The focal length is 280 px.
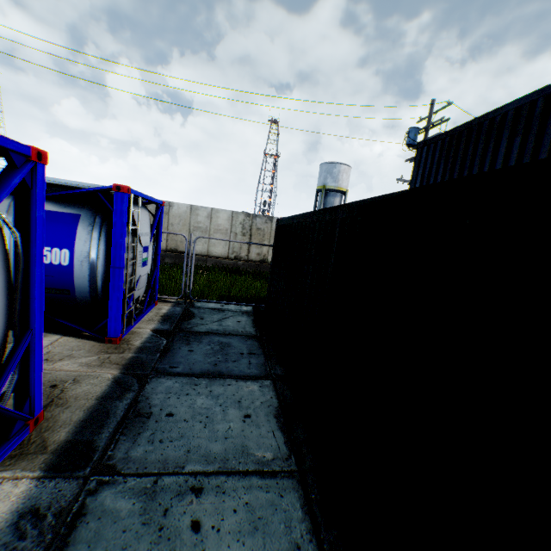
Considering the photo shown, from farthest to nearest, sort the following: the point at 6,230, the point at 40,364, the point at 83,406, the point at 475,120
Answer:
the point at 475,120
the point at 6,230
the point at 83,406
the point at 40,364

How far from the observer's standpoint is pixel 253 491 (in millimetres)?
2709

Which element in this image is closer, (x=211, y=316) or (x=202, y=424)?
(x=202, y=424)

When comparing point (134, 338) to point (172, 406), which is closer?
point (172, 406)

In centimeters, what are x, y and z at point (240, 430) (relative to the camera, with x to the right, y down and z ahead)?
(-44, 197, 352)

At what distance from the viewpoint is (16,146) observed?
8.00ft

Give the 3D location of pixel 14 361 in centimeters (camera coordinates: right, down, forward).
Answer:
(-259, 85, 273)

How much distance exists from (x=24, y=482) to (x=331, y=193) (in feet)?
120

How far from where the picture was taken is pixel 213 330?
6793 mm

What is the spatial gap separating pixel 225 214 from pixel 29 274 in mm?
14225

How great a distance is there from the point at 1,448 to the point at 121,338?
2917 mm

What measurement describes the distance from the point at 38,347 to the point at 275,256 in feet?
20.2

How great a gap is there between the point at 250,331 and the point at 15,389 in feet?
15.1

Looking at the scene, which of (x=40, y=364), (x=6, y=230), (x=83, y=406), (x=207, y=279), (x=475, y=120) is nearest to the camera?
(x=40, y=364)

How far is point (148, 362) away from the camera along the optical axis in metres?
4.84

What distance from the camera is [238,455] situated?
123 inches

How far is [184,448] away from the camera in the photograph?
10.2ft

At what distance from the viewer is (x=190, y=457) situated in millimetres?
2998

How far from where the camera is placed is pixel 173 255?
1647 cm

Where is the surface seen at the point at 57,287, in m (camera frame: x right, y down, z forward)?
(-4.07, 0.22, 5.13)

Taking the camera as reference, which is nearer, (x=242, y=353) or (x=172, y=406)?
(x=172, y=406)

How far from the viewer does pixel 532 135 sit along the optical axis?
5.43 metres

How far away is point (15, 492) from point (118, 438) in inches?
34.2
